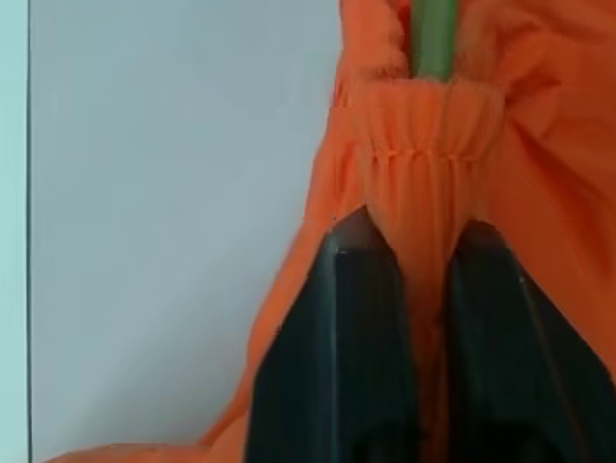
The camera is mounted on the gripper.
Looking at this photo, is the surface at column 372, row 191 or the surface at column 208, row 132 farther from where the picture was taken?
The surface at column 208, row 132.
Not the pixel distance, the real one: how far is the surface at column 372, row 191 from the surface at column 97, row 43?
Approx. 11.4 in.
closer to camera: the surface at column 484, row 301 or the surface at column 402, row 25?
The surface at column 484, row 301.
